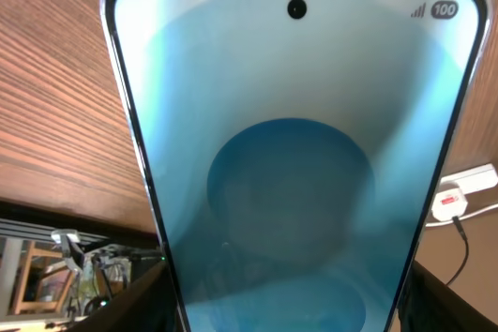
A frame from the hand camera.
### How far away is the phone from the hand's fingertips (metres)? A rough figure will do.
0.06

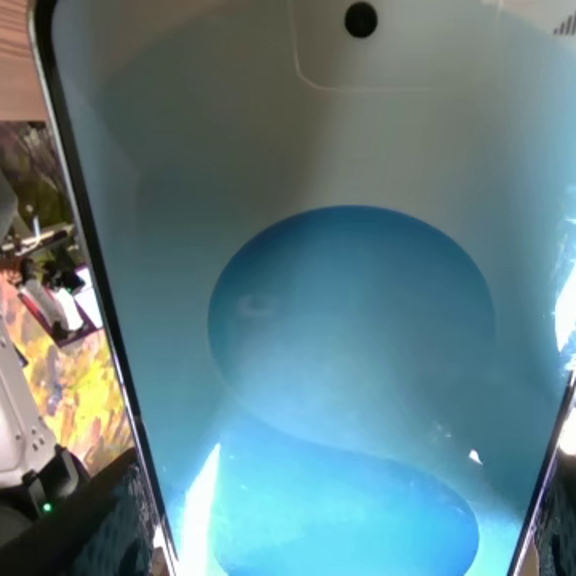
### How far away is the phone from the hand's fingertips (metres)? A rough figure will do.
0.06

